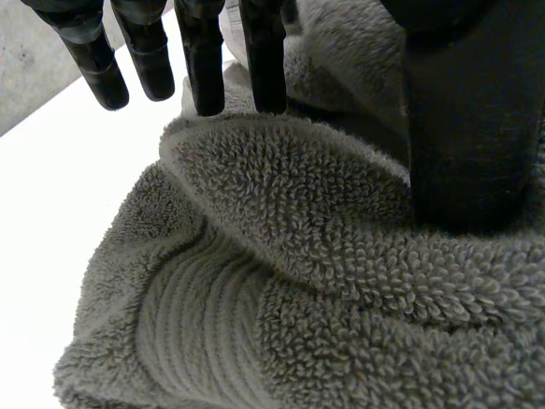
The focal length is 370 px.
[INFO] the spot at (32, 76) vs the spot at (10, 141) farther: The spot at (32, 76).
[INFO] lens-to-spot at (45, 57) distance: 65 cm.
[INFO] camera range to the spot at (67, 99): 59 cm.
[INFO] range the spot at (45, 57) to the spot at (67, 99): 13 cm.
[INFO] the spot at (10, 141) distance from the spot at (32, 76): 17 cm.
